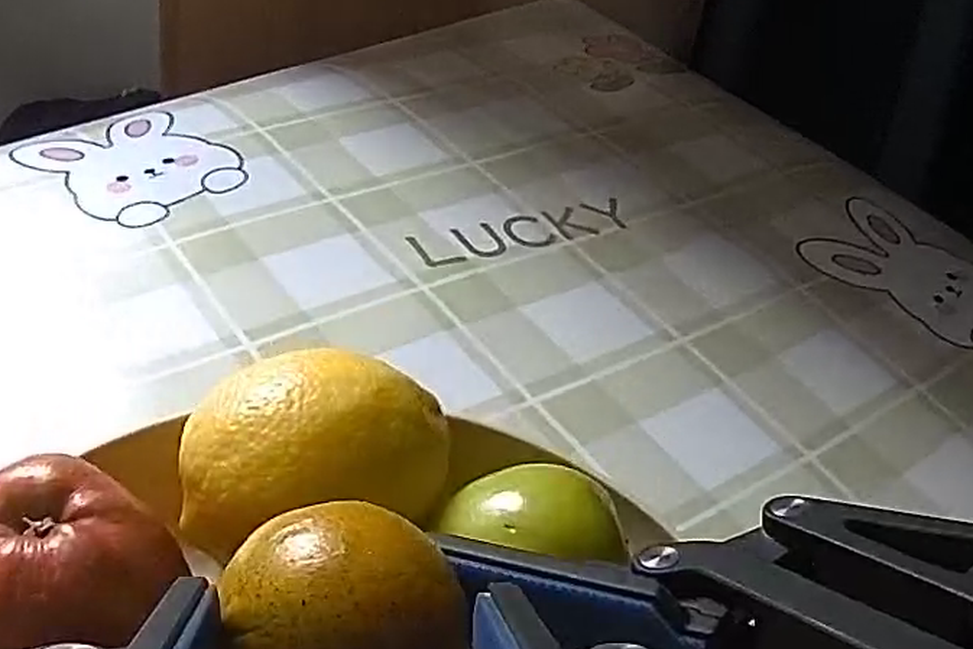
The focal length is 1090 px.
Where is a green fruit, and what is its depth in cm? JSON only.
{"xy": [531, 510], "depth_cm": 23.1}
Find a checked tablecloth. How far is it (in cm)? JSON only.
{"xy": [508, 240], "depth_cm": 39.0}
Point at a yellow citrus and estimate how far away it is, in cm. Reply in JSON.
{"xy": [311, 444], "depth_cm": 23.4}
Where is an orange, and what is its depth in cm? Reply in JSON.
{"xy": [343, 604], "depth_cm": 14.6}
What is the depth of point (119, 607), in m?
0.194
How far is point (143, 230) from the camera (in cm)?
38.2
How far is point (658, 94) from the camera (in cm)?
49.3
